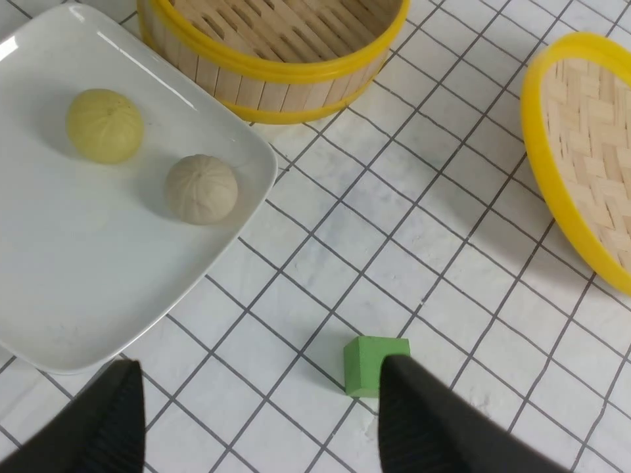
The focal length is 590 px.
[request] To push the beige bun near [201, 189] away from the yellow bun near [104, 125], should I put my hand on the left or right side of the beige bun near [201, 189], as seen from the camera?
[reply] Left.
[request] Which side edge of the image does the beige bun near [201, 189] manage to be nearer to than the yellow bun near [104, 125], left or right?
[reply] Right.
